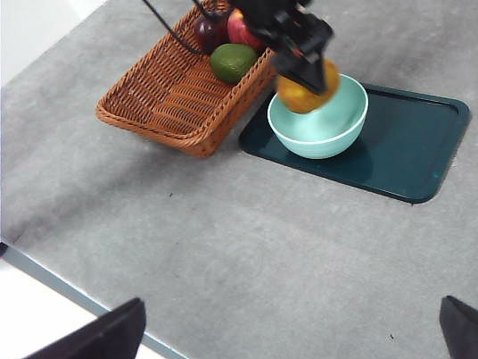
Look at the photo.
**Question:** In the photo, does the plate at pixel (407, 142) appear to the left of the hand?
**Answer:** no

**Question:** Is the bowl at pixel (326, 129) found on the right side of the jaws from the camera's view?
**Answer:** yes

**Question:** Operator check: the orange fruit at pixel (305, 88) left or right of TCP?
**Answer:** right

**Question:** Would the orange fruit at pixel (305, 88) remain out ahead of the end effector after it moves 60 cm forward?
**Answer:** no

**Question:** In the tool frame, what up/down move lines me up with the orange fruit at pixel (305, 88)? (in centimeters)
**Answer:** up 4 cm

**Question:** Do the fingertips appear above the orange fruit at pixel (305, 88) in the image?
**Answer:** no

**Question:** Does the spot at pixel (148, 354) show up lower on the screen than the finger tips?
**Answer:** yes

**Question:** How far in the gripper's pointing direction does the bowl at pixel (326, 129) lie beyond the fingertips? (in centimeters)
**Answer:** 42 cm

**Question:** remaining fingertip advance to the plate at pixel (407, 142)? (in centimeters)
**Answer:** 38 cm

